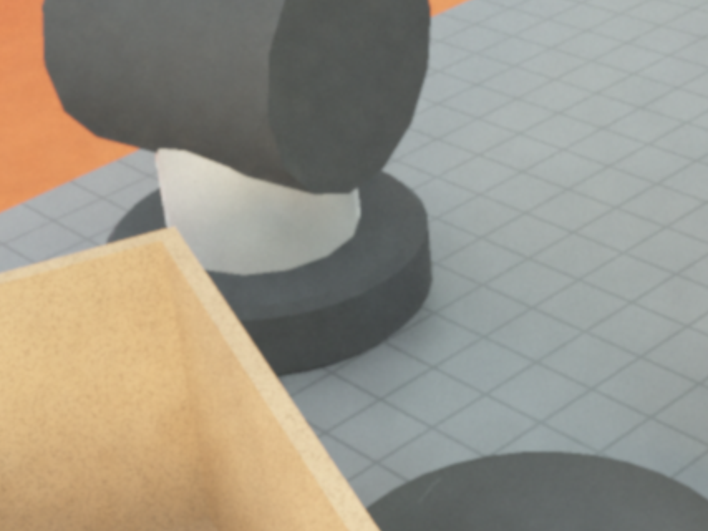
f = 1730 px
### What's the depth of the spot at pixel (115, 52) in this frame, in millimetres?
Approx. 680 mm

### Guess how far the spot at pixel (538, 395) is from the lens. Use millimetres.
Approx. 685 mm

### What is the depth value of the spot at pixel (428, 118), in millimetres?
Approx. 912 mm

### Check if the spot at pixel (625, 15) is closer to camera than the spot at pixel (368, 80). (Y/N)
N

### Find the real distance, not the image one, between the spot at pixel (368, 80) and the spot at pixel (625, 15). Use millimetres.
Approx. 356 mm

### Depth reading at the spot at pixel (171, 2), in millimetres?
Approx. 662 mm

